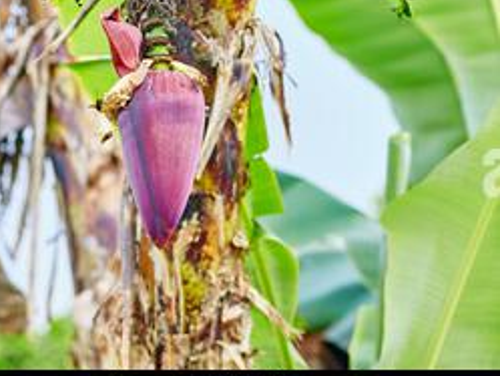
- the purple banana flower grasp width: 0.11 metres
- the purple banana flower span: 0.32 metres
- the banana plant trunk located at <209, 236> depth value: 3.26 metres
